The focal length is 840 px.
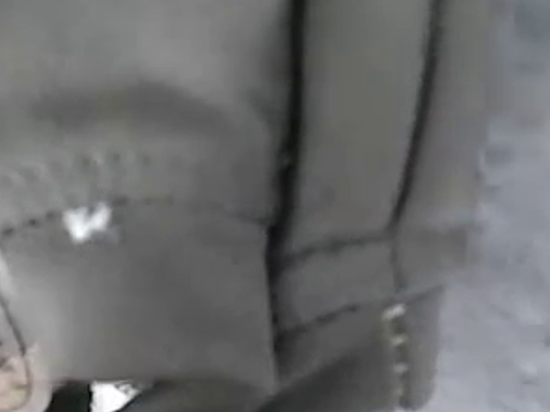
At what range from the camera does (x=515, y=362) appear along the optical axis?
12.5 cm

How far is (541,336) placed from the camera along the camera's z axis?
121mm

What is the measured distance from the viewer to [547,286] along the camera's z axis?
11.5cm

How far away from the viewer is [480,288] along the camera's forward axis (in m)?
0.117
